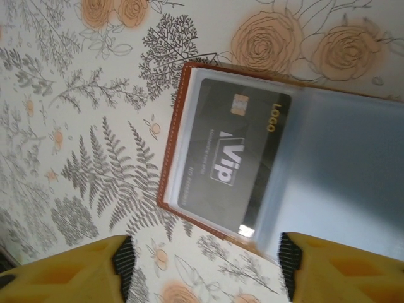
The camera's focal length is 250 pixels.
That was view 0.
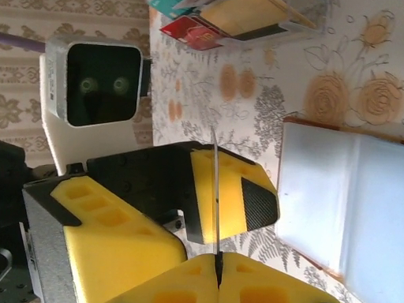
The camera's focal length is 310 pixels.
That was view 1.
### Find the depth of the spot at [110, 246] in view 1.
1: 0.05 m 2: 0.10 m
2

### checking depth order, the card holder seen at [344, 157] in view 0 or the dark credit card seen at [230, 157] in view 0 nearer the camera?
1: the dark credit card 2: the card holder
2

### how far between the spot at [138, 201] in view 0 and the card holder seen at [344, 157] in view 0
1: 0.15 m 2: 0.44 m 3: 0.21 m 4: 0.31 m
1

